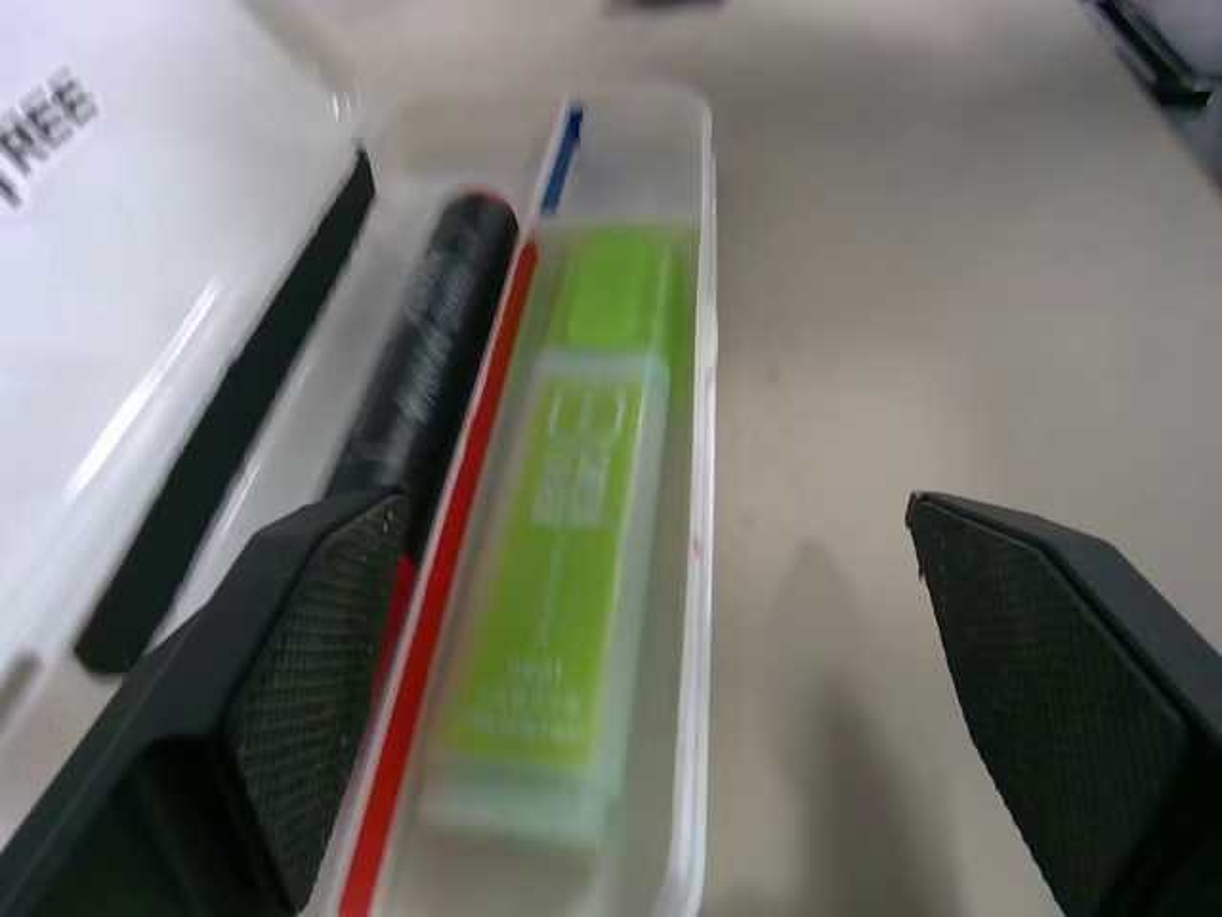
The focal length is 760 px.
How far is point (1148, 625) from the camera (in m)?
0.06
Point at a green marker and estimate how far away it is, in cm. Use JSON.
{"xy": [537, 705], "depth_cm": 9.6}
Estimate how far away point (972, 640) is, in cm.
8.6
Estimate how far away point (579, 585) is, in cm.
10.6
